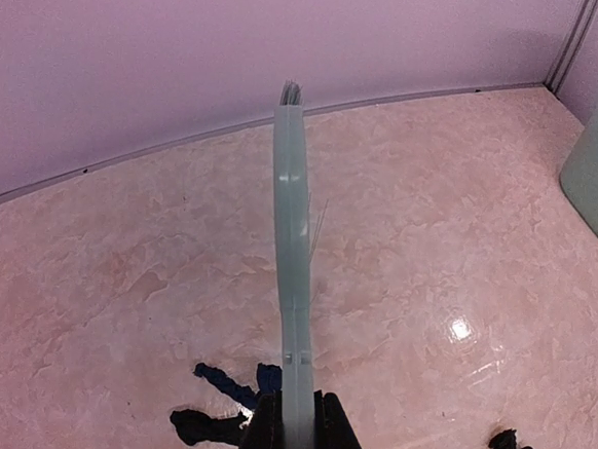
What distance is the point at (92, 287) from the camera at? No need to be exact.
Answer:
about 34 cm
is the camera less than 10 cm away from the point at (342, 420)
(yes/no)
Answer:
yes
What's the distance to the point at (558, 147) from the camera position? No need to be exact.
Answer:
about 49 cm
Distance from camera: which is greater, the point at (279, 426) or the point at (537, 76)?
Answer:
the point at (537, 76)
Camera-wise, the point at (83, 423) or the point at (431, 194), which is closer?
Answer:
the point at (83, 423)
